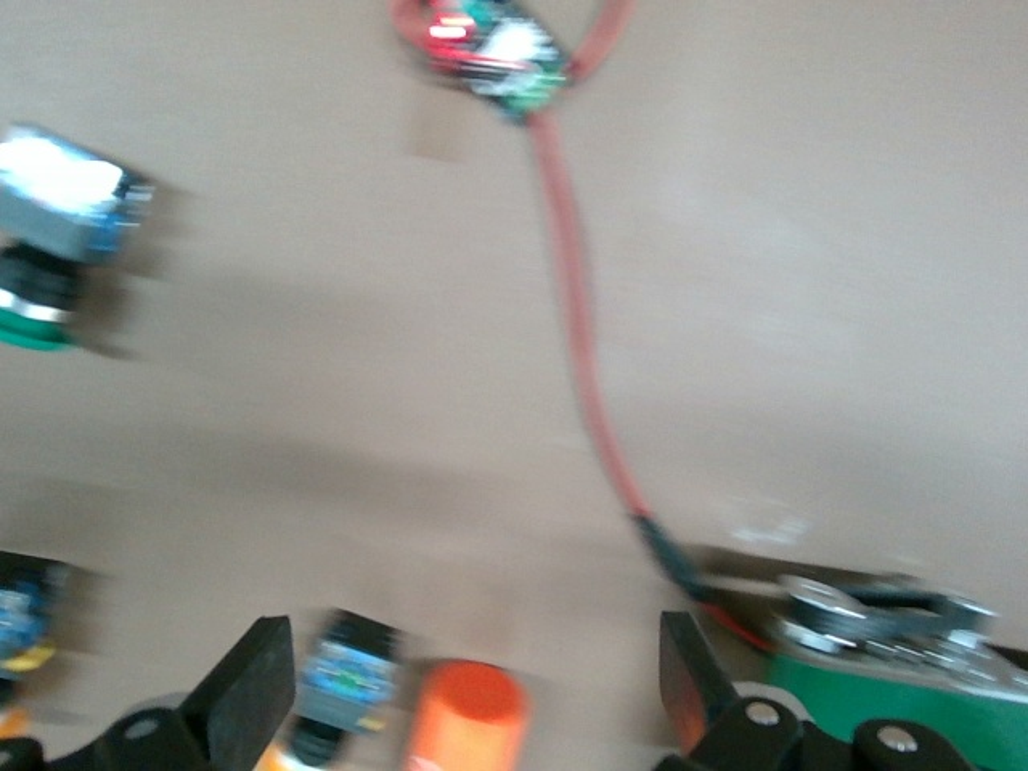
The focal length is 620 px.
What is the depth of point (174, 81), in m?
0.247
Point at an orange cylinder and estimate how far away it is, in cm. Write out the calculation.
Position in the image: (473, 710)
Endpoints: (416, 716), (527, 716)
Apparent span = 527 - 416 = 111 px
Physical span ≈ 5.2 cm
Depth = focal length × physical span / apparent span = 620 × 5.2 / 111 = 29.0 cm
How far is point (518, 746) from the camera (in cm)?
32.7
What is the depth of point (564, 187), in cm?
27.3
